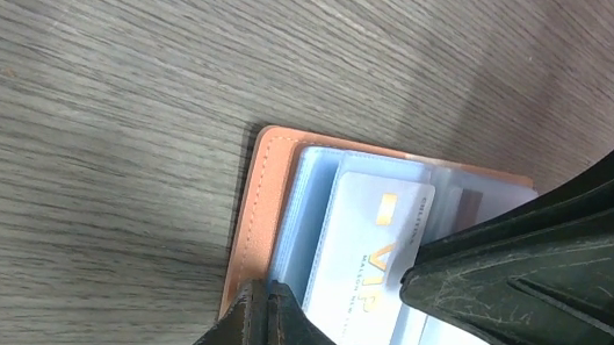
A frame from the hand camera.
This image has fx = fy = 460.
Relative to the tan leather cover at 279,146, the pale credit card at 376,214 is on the right in the image.
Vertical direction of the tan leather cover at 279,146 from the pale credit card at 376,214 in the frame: up
